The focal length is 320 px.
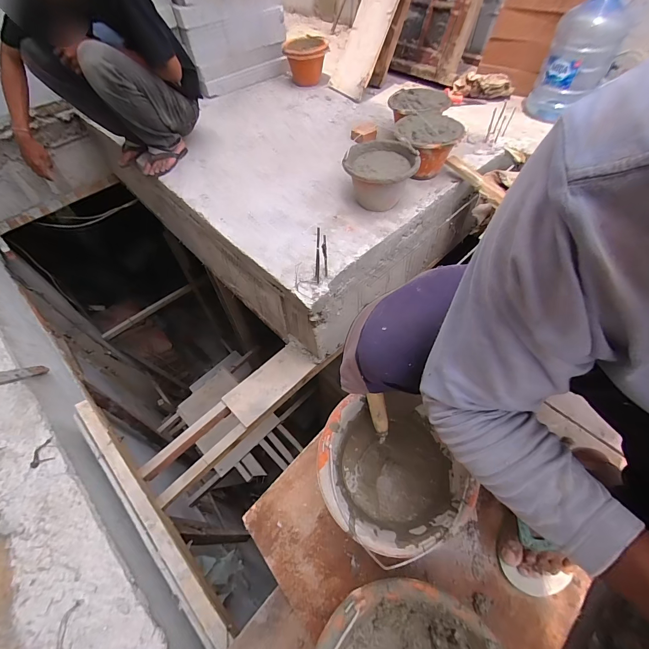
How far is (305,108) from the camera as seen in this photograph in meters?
1.697

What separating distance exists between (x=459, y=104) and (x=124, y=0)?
1.481 metres

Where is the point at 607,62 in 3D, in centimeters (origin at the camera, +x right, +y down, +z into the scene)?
(122.1, -113.2, 136.0)

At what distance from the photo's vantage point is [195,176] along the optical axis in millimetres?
1342

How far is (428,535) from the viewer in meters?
0.463

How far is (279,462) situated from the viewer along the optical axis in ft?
7.105

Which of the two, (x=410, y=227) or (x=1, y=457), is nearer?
(x=1, y=457)

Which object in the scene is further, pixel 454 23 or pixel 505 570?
pixel 454 23

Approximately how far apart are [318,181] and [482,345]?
1.191m

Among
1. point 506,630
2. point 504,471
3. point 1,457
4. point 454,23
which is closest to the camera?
point 504,471

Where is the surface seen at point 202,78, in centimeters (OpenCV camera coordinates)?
(-65.1, -131.8, 169.1)

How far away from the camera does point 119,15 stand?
107.8 cm

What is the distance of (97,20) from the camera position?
1075mm

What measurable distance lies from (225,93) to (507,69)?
1507 mm

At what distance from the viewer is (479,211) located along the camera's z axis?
4.062ft

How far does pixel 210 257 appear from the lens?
1.463 metres

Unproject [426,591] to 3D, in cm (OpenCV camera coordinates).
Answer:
(13.8, 36.0, 42.6)

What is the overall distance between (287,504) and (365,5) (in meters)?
2.199

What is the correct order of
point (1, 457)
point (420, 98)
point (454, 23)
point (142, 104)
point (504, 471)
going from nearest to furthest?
point (504, 471), point (1, 457), point (142, 104), point (420, 98), point (454, 23)

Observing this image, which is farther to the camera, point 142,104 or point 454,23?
point 454,23

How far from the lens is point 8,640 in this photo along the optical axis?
573 millimetres

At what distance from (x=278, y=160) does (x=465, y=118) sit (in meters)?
0.956

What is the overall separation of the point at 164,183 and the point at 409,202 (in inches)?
41.12
